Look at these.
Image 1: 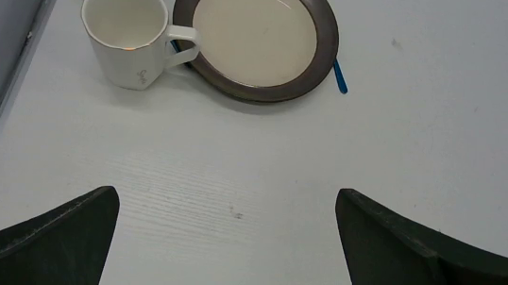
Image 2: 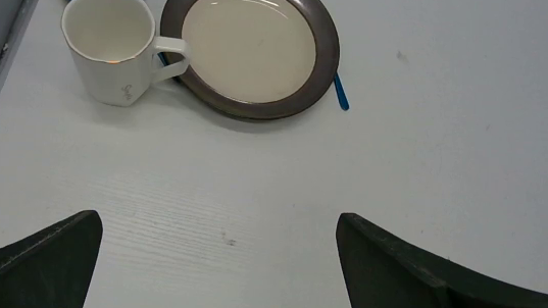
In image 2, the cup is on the left.
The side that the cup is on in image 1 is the left.
